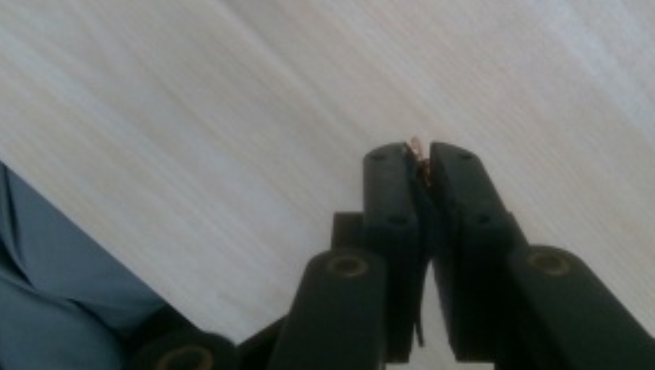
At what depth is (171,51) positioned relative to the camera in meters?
0.19

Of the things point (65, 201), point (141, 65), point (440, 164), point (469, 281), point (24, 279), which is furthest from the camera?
point (24, 279)

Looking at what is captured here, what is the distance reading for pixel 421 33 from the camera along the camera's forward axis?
17.9 cm

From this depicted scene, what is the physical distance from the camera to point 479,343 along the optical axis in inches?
3.11

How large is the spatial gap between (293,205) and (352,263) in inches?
5.30

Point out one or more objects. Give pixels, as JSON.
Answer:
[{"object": "tiny orange-brown scrap", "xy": [419, 150]}]

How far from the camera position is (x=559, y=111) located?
0.18 metres

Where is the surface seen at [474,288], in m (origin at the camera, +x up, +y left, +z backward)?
(-0.016, -0.023, -0.077)

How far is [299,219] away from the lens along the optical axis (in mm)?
209

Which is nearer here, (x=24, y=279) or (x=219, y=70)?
(x=219, y=70)

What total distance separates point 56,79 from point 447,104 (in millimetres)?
152

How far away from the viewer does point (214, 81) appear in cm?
19.4

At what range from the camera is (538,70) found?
0.18 meters

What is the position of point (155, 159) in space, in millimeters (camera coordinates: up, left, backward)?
(11, 69, -207)

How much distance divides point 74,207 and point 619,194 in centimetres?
22.3

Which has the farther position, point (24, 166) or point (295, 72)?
point (24, 166)

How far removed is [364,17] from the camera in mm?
180

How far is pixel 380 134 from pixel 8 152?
0.15 meters
